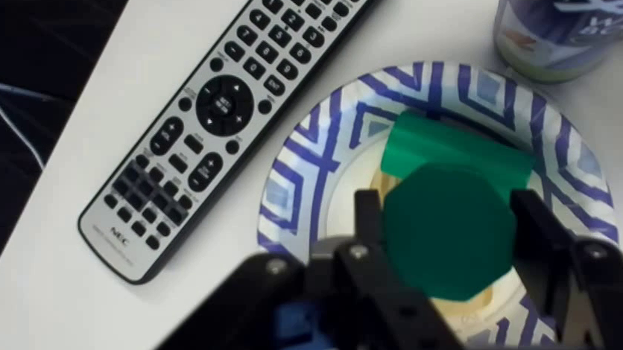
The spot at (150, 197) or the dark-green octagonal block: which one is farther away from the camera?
I'd go with the spot at (150, 197).
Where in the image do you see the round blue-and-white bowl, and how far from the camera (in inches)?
(290, 192), 10 inches
